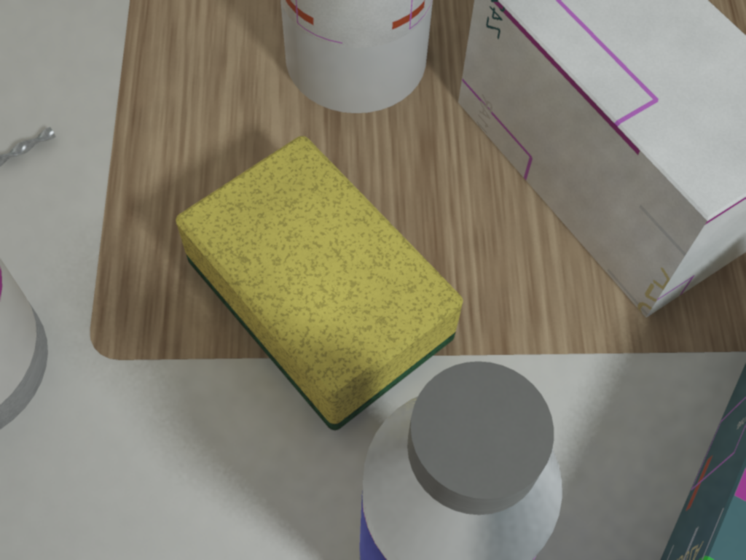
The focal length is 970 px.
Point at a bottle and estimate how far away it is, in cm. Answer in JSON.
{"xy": [462, 471], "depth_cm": 19.8}
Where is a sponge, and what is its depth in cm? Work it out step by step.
Position in the image: (320, 280)
Edges: (237, 176), (406, 375)
Span in pixels = √((406 − 237)² + (375 − 176)²) = 261 px
Actual span ≈ 9.3 cm
Depth = focal length × actual span ÷ span in pixels = 970 × 9.3 ÷ 261 = 34.6 cm
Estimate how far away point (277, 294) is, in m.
0.33
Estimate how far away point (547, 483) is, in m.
0.23
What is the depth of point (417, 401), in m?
0.20
